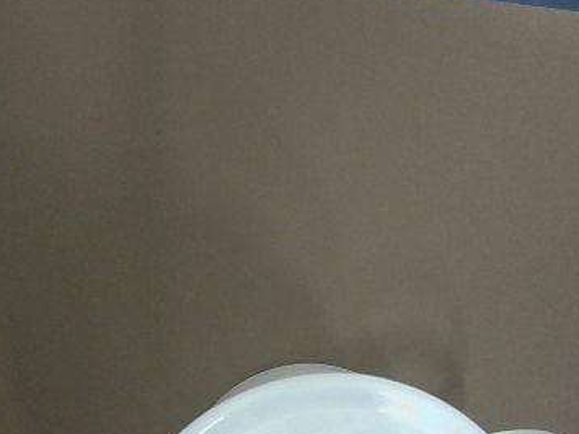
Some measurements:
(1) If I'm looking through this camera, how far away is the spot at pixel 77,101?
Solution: around 30 cm
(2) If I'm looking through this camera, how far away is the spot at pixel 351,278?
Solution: around 30 cm
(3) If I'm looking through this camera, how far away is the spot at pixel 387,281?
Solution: around 30 cm
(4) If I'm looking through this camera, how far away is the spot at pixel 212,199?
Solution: around 30 cm
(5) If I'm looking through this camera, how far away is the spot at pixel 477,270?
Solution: around 30 cm
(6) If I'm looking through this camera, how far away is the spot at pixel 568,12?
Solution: around 31 cm
